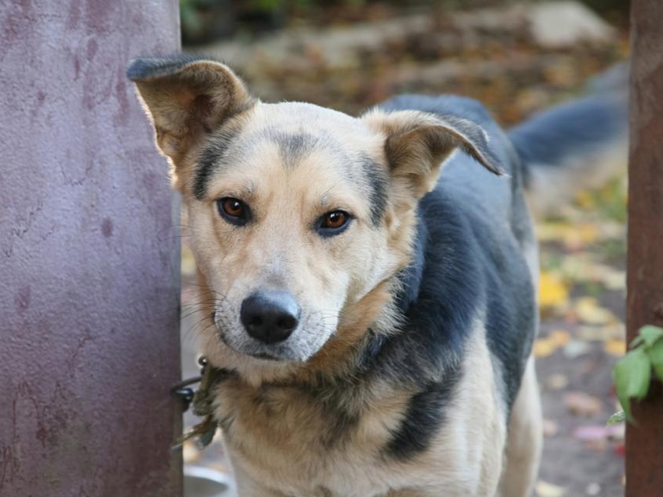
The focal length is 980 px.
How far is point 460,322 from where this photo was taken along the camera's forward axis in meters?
2.93

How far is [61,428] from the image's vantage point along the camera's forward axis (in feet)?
9.66

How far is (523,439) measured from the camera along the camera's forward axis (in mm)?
3953

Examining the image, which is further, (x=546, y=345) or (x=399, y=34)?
(x=399, y=34)

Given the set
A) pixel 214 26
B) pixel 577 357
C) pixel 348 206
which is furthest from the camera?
pixel 214 26

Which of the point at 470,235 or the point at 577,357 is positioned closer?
the point at 470,235

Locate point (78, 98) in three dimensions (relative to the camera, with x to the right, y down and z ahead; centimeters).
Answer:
(-76, -45, 292)

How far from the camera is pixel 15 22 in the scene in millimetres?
2748

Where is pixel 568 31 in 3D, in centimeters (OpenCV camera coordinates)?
(326, -299, 1352)

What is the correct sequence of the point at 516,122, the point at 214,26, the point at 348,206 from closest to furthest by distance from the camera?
the point at 348,206, the point at 516,122, the point at 214,26

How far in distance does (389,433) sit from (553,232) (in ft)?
19.0

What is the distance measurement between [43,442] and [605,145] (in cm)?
281

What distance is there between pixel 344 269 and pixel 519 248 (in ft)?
4.66

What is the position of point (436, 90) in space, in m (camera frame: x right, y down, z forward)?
(1.21, -1.83, 11.33)

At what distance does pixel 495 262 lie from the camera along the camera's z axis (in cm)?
349

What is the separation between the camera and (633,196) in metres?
2.01

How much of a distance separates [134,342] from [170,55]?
92 cm

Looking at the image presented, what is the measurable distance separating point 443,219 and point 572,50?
34.8 feet

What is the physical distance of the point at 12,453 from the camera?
9.36 ft

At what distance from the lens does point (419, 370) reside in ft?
9.38

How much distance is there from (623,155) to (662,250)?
2.63m

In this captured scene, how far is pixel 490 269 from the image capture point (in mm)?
3380
